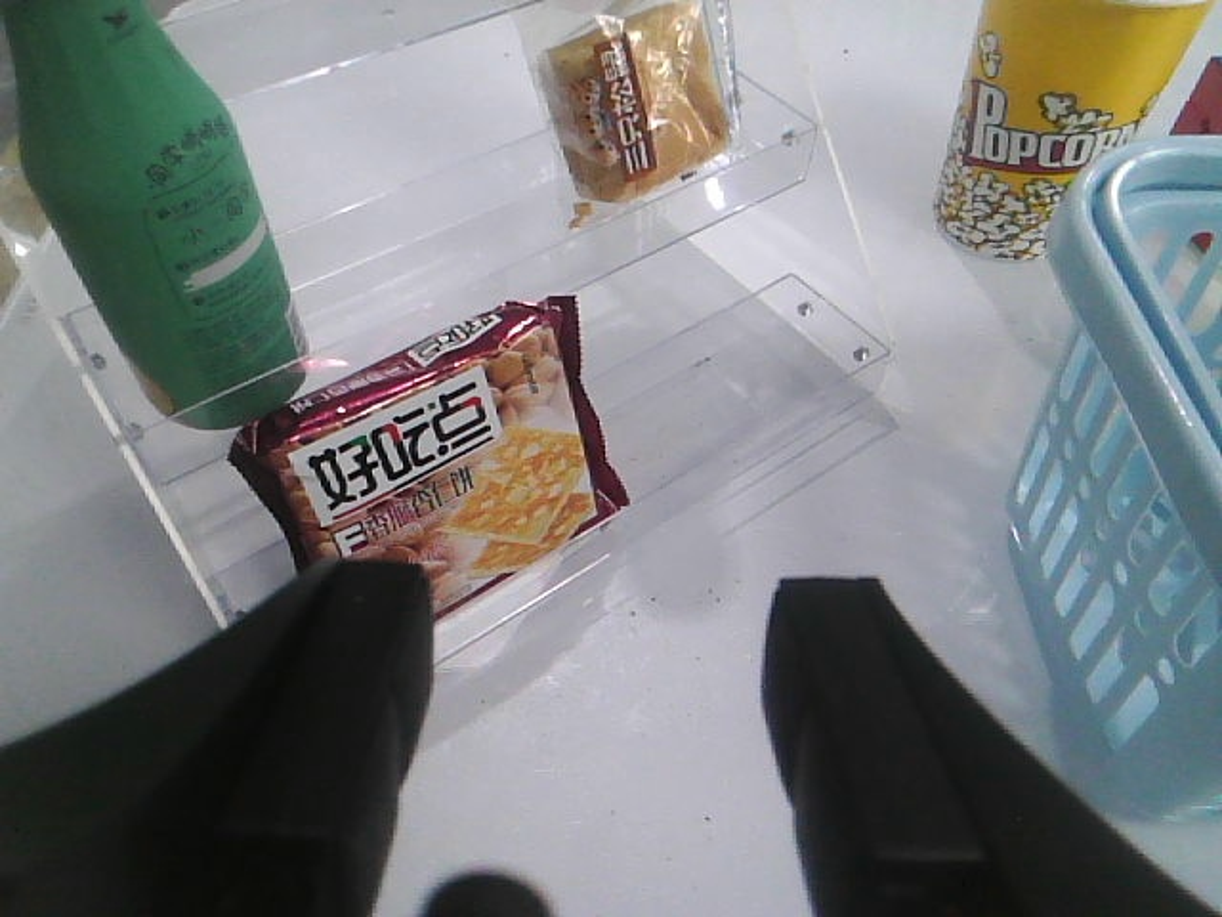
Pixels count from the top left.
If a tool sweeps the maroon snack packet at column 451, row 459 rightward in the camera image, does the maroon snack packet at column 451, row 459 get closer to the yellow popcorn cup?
yes
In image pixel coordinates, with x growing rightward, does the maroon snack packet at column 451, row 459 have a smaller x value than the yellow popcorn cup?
yes
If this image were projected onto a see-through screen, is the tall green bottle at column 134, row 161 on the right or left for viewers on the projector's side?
left
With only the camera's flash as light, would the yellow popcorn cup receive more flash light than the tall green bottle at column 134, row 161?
no
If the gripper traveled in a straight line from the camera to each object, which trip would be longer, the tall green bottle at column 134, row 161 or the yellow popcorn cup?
the yellow popcorn cup
